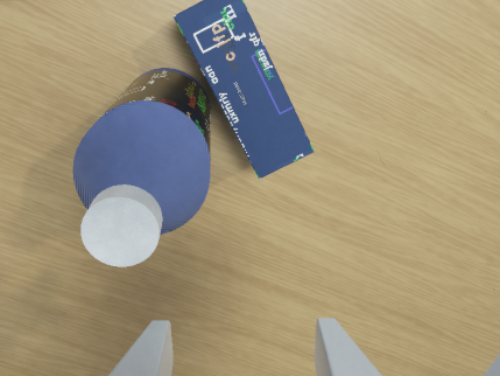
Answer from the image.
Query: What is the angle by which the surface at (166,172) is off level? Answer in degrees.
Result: 63
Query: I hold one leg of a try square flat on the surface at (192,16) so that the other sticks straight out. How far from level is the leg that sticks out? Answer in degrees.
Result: 90
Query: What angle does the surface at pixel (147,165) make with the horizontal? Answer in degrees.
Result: 63
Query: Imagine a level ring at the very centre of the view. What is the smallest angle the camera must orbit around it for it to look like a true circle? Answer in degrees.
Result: 22
